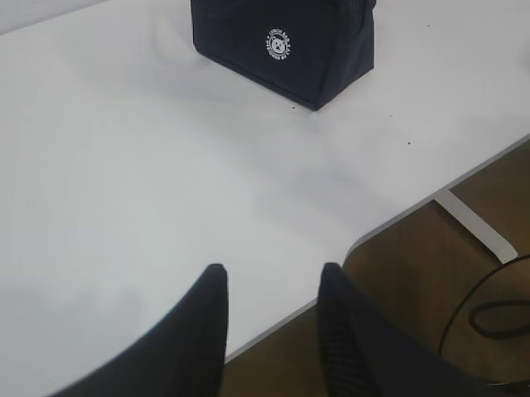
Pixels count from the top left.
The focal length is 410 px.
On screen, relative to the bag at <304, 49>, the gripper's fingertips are lower.
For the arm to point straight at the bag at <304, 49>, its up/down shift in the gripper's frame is 5.5 cm up.
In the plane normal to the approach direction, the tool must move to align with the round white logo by 1.0 cm right and 6.2 cm up.
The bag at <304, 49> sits 37.4 cm from the gripper's fingertips.
